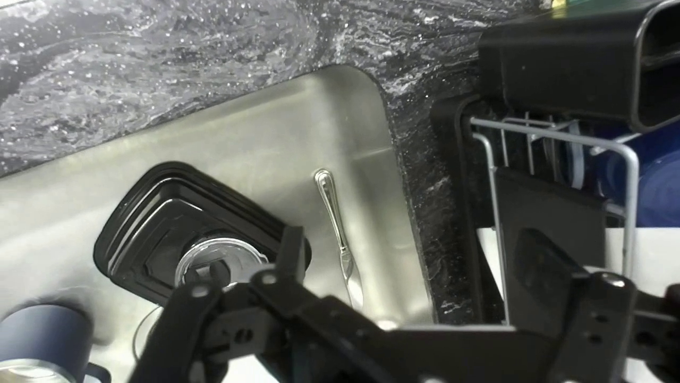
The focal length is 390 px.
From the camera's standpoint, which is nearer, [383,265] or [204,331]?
[204,331]

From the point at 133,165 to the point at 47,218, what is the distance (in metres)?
0.096

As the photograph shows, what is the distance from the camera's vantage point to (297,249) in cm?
13.6

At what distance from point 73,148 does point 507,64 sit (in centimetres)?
28.6

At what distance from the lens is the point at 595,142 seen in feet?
0.661

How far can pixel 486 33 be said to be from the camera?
0.892ft

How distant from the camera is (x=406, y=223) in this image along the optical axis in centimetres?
39.3

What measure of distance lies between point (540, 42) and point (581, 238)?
0.117 meters

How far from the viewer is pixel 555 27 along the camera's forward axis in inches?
8.78

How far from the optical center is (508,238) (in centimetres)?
29.9

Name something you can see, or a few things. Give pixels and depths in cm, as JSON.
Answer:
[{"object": "silver knife", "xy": [333, 218], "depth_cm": 49.5}]

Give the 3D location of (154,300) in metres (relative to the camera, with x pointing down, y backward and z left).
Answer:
(0.109, -0.398, 0.189)

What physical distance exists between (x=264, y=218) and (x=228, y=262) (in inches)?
2.49

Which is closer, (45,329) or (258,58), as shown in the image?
(258,58)

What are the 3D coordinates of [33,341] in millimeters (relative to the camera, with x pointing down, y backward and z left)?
(130, -342, 268)

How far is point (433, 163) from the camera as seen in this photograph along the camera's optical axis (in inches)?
13.71

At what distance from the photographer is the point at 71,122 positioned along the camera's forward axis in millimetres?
246

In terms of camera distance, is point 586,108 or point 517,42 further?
point 517,42
